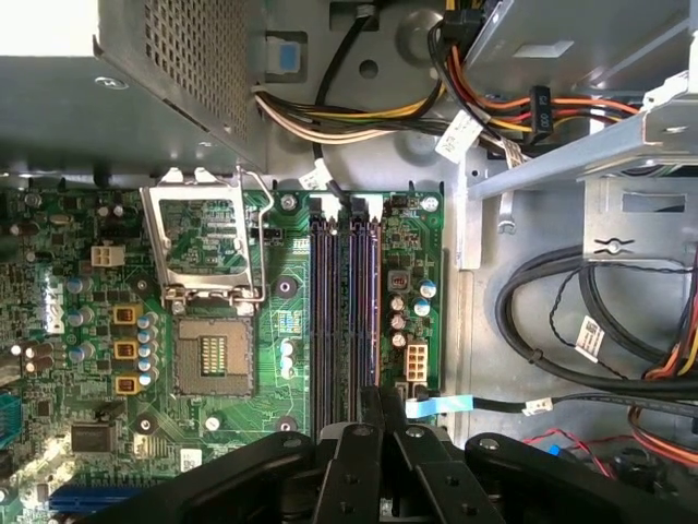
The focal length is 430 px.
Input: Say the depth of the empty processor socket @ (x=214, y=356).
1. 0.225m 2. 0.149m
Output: 1.
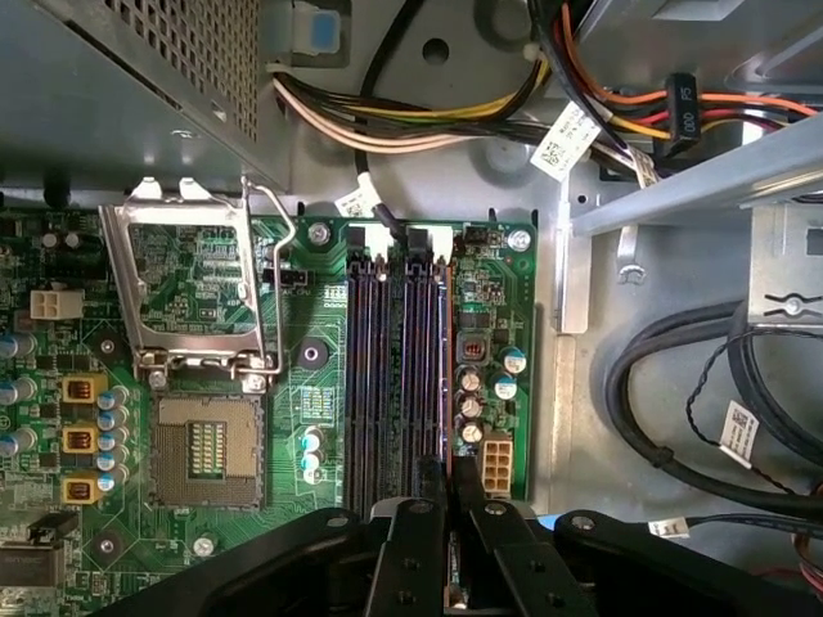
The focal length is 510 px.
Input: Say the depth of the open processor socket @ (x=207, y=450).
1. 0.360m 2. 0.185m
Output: 2.
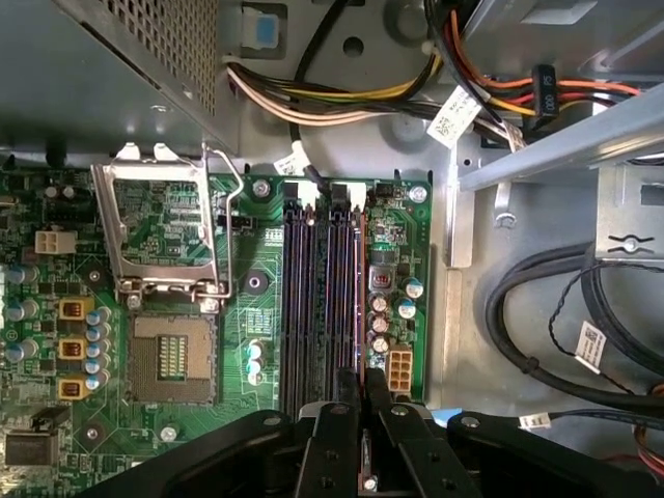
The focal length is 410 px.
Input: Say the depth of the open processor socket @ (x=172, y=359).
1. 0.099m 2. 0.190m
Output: 2.
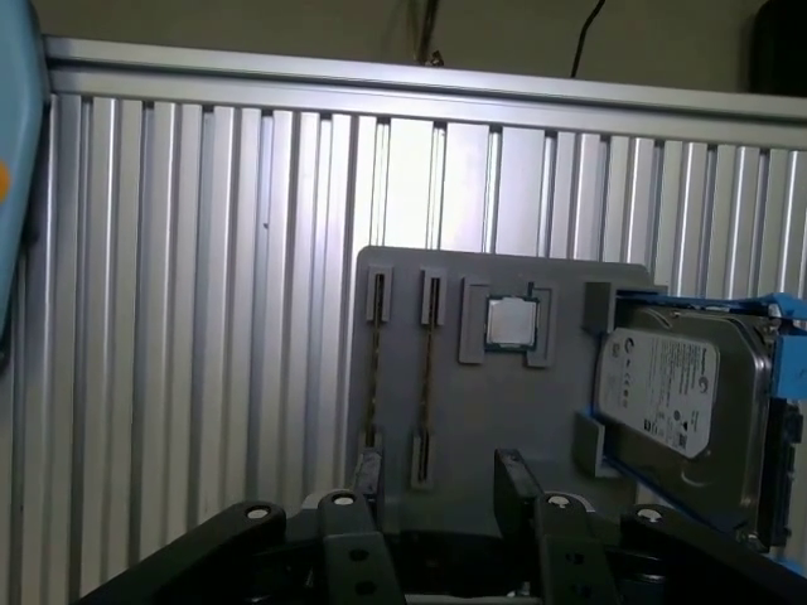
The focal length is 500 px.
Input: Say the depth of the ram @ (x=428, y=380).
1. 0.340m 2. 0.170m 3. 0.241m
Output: 1.
